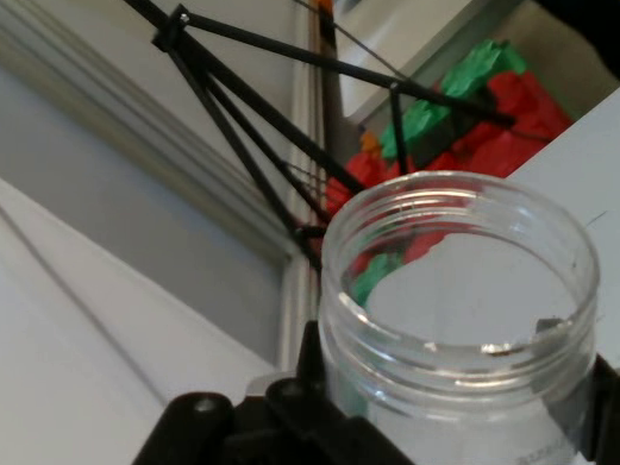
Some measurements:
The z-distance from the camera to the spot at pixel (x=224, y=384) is 93 cm.
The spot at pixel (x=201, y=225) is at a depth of 113 cm.
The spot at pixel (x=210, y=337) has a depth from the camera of 97 cm.
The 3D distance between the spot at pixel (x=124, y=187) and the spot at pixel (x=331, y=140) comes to 73 cm.
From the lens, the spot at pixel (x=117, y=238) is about 95 cm away.
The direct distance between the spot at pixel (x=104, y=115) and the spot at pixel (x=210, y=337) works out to 37 cm.
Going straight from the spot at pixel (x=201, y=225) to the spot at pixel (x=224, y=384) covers 29 cm.
